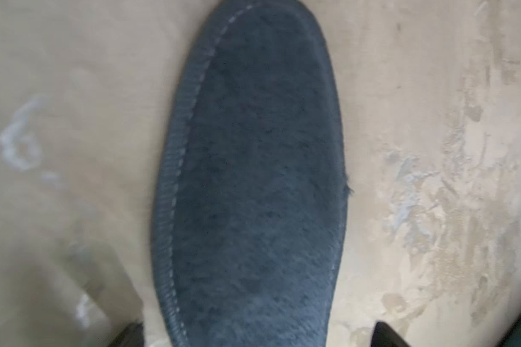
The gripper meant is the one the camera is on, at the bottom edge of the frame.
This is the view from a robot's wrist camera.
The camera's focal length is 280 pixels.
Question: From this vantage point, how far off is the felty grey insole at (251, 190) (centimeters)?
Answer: 9.1

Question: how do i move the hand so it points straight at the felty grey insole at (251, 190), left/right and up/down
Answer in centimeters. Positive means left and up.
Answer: (0.3, 4.3)

